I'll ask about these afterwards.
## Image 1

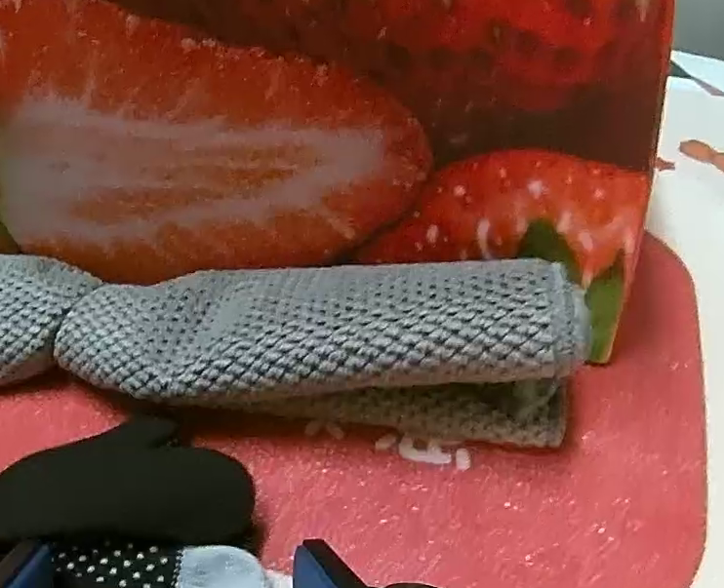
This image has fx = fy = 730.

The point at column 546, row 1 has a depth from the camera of 15.4cm.
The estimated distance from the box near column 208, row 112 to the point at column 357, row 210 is 4.9cm.
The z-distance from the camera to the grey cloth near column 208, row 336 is 19.6cm.
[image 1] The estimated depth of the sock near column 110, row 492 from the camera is 15.3cm.
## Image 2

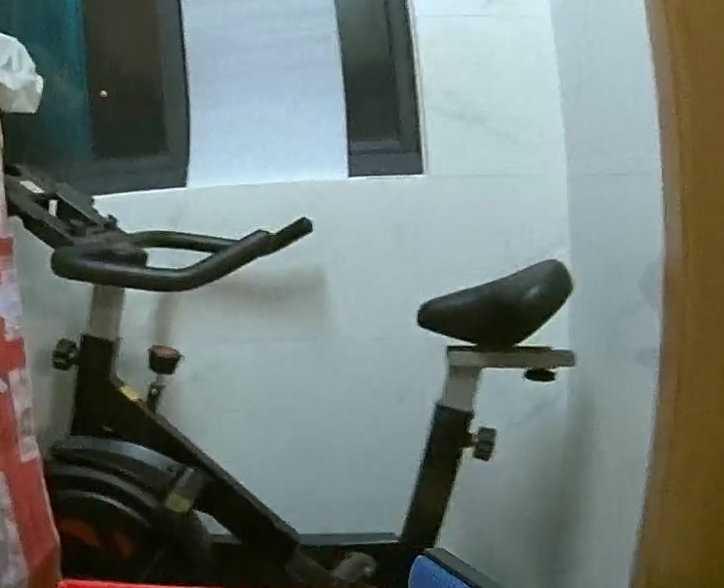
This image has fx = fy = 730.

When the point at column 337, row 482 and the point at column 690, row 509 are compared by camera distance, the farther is the point at column 337, row 482.
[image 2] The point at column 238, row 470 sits 141.3cm from the camera.
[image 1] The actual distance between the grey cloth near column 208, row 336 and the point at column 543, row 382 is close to 9.2cm.
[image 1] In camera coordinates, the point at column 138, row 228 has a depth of 23.0cm.
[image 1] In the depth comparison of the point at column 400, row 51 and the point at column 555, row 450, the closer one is the point at column 400, row 51.
